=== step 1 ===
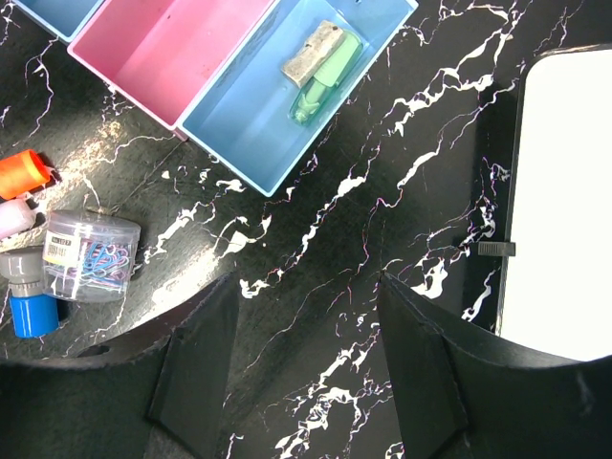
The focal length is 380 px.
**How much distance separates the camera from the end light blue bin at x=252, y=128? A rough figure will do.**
The camera is 12 in from the end light blue bin at x=252, y=128.

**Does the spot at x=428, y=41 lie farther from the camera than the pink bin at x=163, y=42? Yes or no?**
yes

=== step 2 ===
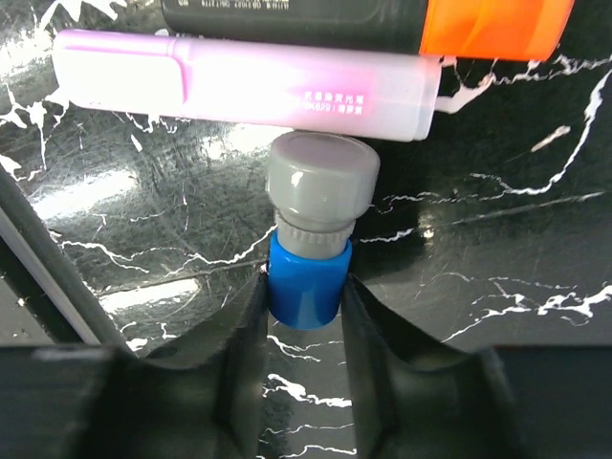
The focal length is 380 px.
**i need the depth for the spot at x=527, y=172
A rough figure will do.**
That's 5 in.

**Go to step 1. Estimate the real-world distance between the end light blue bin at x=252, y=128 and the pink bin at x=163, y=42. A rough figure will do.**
Estimated: 4 in.

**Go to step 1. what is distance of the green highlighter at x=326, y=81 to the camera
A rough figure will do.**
Approximately 12 in.

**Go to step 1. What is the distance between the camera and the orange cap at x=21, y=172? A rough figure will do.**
11 in or so.

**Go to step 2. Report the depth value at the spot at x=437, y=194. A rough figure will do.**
About 5 in.

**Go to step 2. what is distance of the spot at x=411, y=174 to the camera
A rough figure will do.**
I'd estimate 5 in.

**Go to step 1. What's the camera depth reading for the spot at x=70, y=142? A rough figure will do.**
11 in.

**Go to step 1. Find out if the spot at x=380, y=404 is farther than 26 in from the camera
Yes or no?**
no

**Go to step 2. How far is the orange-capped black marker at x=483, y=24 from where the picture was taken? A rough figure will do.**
The camera is 4 in from the orange-capped black marker at x=483, y=24.

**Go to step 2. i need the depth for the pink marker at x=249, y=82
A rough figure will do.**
I'd say 4 in.

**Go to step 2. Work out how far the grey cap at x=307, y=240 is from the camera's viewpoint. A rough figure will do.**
That's 4 in.

